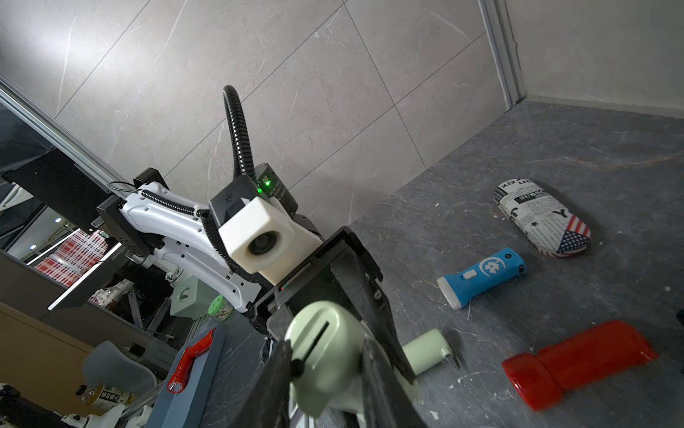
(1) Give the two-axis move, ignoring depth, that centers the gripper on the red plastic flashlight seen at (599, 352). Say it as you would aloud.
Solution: Right by two hundred sixty-two millimetres, then down by one hundred twenty-eight millimetres.
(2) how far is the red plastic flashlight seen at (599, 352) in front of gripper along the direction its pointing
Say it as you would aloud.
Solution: Ninety-two millimetres.
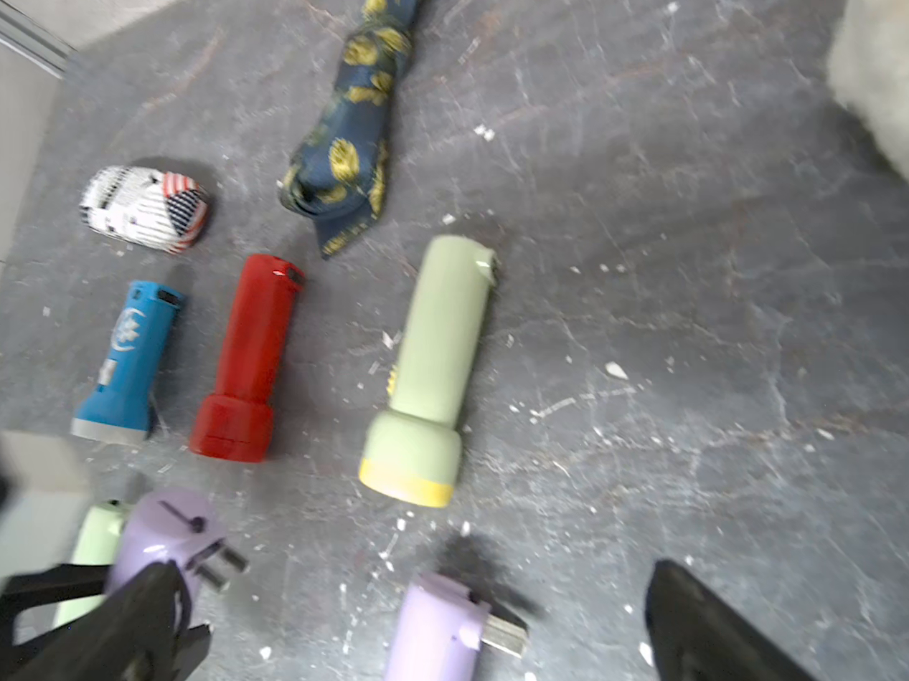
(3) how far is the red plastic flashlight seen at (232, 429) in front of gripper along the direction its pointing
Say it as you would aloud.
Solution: One hundred fifty-eight millimetres.
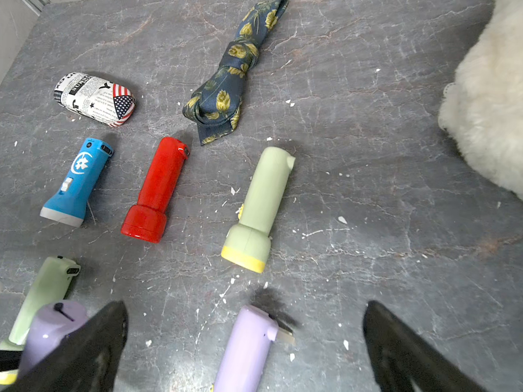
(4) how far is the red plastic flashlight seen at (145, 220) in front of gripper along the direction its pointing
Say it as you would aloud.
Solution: One hundred fifty-nine millimetres.
